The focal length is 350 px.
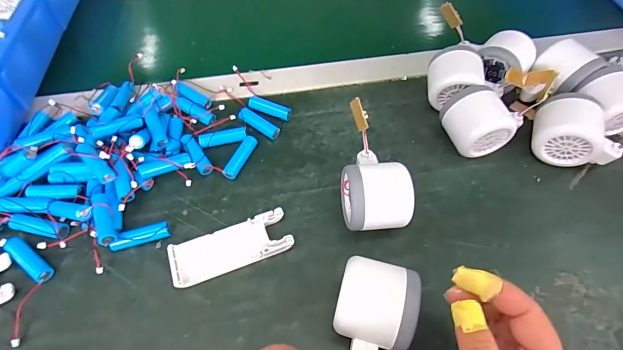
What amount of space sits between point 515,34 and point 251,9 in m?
0.631

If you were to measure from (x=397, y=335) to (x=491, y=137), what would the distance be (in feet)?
0.712

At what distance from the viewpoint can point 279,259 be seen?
31.3cm

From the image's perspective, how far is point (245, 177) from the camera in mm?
358

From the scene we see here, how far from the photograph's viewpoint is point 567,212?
1.114 feet

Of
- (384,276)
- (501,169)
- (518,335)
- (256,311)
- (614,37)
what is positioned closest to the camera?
(518,335)

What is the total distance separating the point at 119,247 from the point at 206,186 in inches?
3.69

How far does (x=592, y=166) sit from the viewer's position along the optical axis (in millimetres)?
369

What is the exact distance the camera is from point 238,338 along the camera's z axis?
280 millimetres

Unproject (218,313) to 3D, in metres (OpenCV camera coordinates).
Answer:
(-0.077, 0.115, 0.288)

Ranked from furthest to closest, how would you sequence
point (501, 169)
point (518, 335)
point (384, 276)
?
point (501, 169) → point (384, 276) → point (518, 335)

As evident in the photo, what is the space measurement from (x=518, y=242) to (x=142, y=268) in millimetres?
342

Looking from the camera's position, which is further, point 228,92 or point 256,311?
point 228,92

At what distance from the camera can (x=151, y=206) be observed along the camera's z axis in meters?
0.344

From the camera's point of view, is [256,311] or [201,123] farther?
[201,123]

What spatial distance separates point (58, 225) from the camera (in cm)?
31.3

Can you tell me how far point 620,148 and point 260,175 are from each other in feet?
1.191

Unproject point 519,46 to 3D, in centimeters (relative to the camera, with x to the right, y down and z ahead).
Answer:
(23.9, -14.8, 40.1)

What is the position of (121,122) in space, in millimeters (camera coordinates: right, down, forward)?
(-198, -55, 360)

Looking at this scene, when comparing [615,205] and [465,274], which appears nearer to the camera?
[465,274]

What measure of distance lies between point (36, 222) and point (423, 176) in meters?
0.374

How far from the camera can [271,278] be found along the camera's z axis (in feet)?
0.996

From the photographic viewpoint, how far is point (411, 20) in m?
0.885
